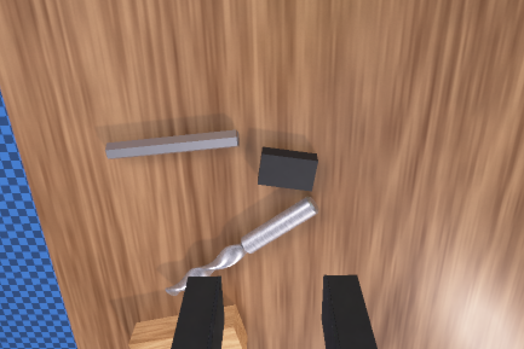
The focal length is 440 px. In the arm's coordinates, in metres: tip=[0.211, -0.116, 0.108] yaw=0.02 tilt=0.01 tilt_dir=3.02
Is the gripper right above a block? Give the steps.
Block: pixel (287, 169)
Going straight down, the gripper lands at: (272, 171)
Offset right in the image ≈ 0.009 m
Offset up in the image ≈ 0.001 m
Image right, in the arm's axes = (cos(yaw), sin(yaw)) = (cos(0.02), sin(0.02)) = (1.000, 0.020)
Image up, in the arm's axes = (-sin(yaw), cos(yaw)) = (-0.020, 1.000)
Move = offset right · image right + offset up · image up = 0.009 · (1.000, 0.020) + 0.001 · (-0.020, 1.000) = (0.009, 0.001) m
New position = tip + move = (0.211, -0.116) + (0.009, 0.001) = (0.220, -0.115) m
Length of the move = √(0.009² + 0.001²) = 0.009 m
Lined up (within 0.02 m)? 0.009 < 0.02, so yes
